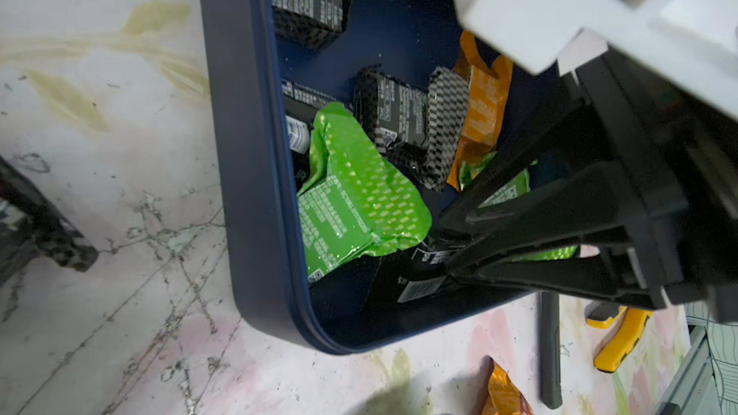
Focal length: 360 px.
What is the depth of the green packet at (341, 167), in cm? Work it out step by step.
Actual size ≈ 6.2 cm
Opposite edges: (321, 110), (373, 255)
Size in the image = sqrt((373 - 321)^2 + (255 - 110)^2) = 154 px
Depth = focal length * actual size / size in the image = 360 * 6.2 / 154 = 14.5 cm
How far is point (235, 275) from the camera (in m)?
0.145
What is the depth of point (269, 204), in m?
0.109
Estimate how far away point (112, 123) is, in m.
0.130
